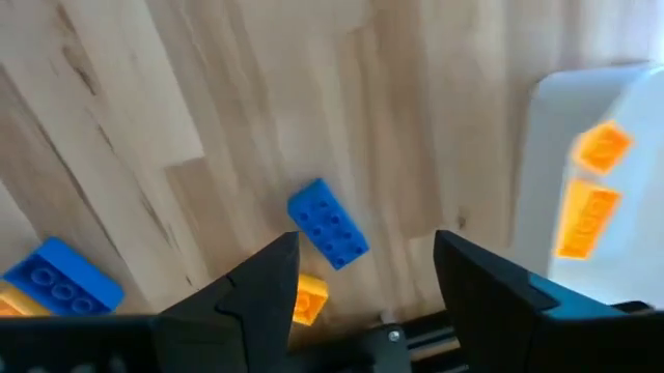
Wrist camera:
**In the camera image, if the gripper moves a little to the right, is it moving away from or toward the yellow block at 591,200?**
toward

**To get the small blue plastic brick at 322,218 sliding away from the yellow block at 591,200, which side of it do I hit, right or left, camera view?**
right

